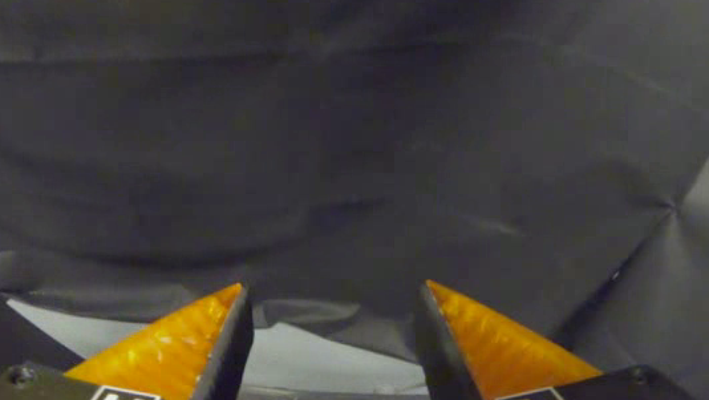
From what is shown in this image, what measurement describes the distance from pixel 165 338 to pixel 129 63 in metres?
0.41

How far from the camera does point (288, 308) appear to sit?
1.06 m

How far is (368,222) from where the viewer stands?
28.65 inches

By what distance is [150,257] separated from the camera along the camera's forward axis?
2.749ft

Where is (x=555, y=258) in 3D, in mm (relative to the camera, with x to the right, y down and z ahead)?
(328, 123, 647)

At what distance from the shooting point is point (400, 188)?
2.117 ft

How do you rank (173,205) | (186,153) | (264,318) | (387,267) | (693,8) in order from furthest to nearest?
(264,318) > (387,267) > (173,205) > (186,153) > (693,8)

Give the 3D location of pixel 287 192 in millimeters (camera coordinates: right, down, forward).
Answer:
(-100, -12, 640)

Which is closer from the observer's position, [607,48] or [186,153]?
[607,48]

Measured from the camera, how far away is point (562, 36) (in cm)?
40.8

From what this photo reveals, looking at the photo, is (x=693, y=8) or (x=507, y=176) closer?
(x=693, y=8)

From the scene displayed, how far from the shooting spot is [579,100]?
18.03 inches

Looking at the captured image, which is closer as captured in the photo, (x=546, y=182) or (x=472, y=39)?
(x=472, y=39)

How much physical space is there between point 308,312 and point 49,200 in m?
0.68

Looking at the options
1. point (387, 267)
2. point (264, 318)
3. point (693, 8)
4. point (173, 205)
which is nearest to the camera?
point (693, 8)

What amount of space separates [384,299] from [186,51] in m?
0.75

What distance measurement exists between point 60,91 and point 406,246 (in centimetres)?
63.3

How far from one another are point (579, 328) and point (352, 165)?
0.52m

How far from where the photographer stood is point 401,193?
2.160ft

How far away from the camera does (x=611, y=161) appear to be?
48.9cm

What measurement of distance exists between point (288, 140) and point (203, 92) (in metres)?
0.13

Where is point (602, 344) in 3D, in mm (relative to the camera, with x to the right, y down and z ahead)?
(408, 300, 590)

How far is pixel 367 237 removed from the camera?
0.77 meters
